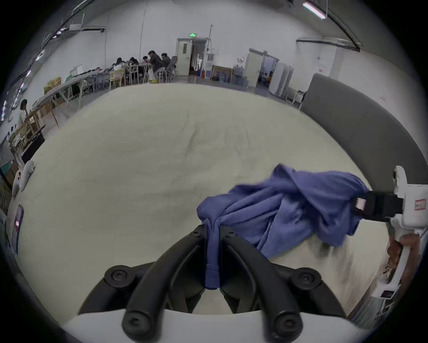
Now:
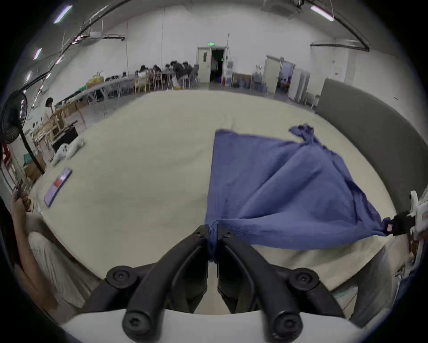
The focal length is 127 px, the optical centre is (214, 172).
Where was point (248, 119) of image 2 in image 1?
[218, 123]
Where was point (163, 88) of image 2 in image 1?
[139, 81]
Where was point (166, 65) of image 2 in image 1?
[144, 57]
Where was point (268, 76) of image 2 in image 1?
[249, 70]
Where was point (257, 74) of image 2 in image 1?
[238, 67]
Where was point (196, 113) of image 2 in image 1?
[148, 118]
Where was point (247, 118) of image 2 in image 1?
[217, 122]
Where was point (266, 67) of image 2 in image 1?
[247, 61]
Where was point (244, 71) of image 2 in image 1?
[224, 63]
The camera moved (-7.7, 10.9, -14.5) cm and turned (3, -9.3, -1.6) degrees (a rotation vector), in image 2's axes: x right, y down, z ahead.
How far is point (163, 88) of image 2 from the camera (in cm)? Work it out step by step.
Match in image 1: (139, 81)
Lens distortion: too large to triangulate
Depth by eye ≈ 428.2 cm
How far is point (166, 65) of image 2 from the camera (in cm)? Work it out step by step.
Match in image 1: (144, 57)
Lens distortion: too large to triangulate
Depth by eye ≈ 431.6 cm
